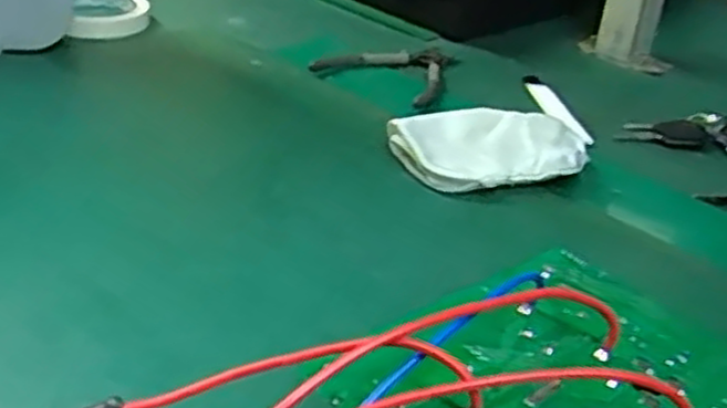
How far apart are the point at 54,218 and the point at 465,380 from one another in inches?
12.31

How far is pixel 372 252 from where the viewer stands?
50.4 centimetres

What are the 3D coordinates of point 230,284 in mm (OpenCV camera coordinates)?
(-72, 44, 472)

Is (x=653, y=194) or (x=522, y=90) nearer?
(x=653, y=194)

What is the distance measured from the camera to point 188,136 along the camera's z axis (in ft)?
2.046

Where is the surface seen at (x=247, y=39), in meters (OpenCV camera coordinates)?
(-0.101, -0.143, 0.754)

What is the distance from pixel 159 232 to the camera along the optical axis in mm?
511

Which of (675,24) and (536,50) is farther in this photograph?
(675,24)

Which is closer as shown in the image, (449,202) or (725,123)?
(449,202)

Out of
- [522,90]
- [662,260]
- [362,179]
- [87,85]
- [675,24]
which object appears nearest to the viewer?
[662,260]

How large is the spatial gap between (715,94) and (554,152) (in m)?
0.293

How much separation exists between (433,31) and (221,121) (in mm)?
295

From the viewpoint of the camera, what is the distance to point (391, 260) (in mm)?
496

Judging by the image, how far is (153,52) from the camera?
2.436 ft

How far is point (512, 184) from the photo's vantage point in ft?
1.871

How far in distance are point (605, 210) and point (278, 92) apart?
270 millimetres

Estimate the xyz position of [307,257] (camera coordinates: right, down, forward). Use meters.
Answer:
(-0.033, 0.031, 0.500)

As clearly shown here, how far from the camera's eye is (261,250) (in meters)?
0.501

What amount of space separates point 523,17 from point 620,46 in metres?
0.109

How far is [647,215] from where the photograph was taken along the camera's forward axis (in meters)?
0.553

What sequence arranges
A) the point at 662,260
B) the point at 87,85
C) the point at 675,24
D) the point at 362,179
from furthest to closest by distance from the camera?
the point at 675,24 → the point at 87,85 → the point at 362,179 → the point at 662,260

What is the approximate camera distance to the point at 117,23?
739 mm

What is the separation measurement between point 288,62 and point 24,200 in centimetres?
25.8
